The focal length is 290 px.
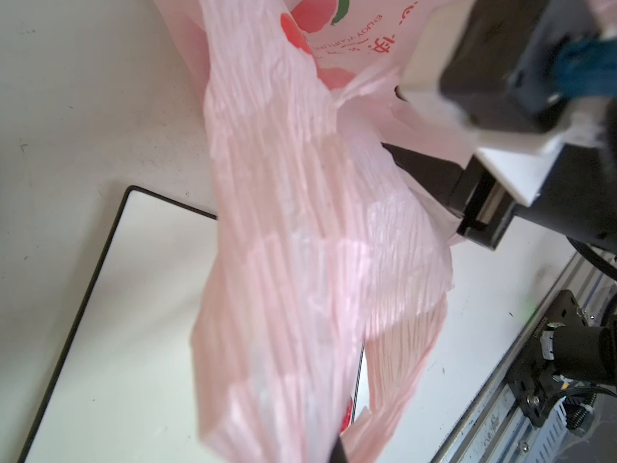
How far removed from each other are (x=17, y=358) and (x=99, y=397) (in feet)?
0.173

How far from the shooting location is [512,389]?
13.81 inches

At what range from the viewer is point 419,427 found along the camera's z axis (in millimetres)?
287

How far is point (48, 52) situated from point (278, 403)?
0.291m

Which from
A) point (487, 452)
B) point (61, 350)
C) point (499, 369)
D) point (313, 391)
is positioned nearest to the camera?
point (313, 391)

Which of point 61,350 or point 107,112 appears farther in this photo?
point 107,112

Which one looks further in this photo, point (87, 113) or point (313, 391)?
point (87, 113)

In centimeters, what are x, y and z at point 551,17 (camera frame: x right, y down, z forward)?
(5.8, -4.8, 7.0)

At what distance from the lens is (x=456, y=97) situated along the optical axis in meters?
0.082

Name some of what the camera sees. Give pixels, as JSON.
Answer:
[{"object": "bag", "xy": [299, 212]}]

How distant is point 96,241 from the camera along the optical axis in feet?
0.674

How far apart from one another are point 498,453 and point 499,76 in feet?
1.316

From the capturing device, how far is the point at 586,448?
0.384m

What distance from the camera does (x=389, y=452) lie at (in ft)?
0.877

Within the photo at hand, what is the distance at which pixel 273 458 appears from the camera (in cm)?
6.3

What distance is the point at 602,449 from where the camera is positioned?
396 millimetres

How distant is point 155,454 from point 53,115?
9.19 inches

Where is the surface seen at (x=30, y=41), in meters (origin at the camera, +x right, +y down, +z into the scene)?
(-0.204, -0.130, 0.216)
